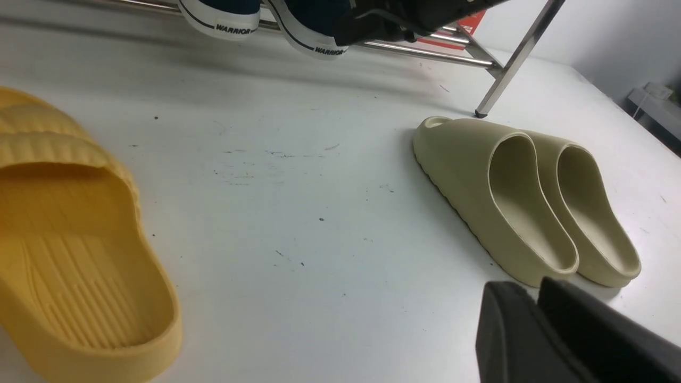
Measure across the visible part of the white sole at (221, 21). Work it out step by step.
Physical span ≈ 6.5 cm
Edges: (184, 16), (257, 26)
Span in the image = √((257 - 184)² + (26 - 16)²) = 74 px
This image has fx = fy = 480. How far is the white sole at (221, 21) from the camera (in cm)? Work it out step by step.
Depth = focal length × physical span / span in the image = 480 × 6.5 / 74 = 42.2 cm
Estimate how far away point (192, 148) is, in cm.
42.4
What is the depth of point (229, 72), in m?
0.537
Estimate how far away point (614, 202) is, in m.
0.671
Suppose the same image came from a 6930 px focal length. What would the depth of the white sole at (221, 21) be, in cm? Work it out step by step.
Depth = focal length × physical span / span in the image = 6930 × 6.5 / 74 = 608.7 cm
